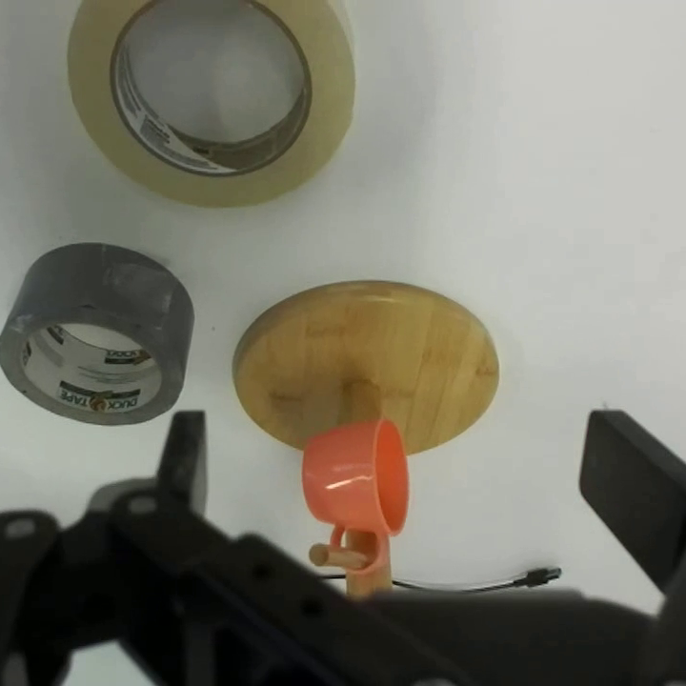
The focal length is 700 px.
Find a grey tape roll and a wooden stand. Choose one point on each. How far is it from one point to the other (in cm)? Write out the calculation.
Grey tape roll: at (60, 360), depth ~ 41.8 cm
Wooden stand: at (365, 351), depth ~ 39.9 cm
Offset in the image plane ~ 17.9 cm
Depth offset = 41.8 - 39.9 = 1.9 cm
Distance = sqrt(offset in the image plane**2 + depth offset**2) = sqrt(17.9**2 + 1.9**2) = 18.0 cm
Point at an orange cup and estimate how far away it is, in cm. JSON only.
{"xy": [356, 479], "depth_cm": 32.5}
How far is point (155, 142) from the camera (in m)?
0.312
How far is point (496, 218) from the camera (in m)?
0.351
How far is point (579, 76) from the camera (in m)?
0.297
